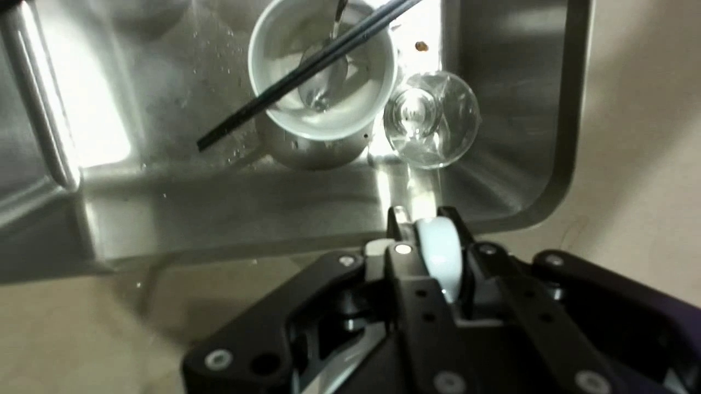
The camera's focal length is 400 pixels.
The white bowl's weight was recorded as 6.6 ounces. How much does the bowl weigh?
6.6 ounces

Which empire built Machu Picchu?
The Inca Empire

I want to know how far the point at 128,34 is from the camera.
approximately 355 mm

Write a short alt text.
A black robotic gripper reaches over a metal sink with a few dishes in it.

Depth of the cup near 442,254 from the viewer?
approximately 136 mm

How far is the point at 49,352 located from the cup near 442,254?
approximately 237 mm

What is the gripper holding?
A pale, whitish-blue object

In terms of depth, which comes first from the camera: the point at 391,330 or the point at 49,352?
the point at 391,330

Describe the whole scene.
A stainless steel sink holds a white bowl with a spoon inside, dark chopsticks resting across it, and a clear glass beside it. A black gripper comes in from the bottom with a pale object between its fingers. The surface around the sink is beige.

